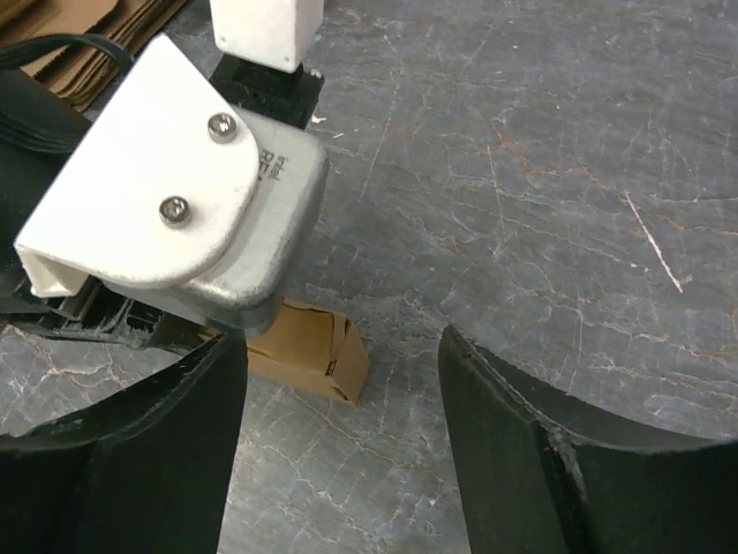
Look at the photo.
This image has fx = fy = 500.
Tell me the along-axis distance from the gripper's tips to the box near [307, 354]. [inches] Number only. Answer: 0.8
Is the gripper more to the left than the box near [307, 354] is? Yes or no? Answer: No.
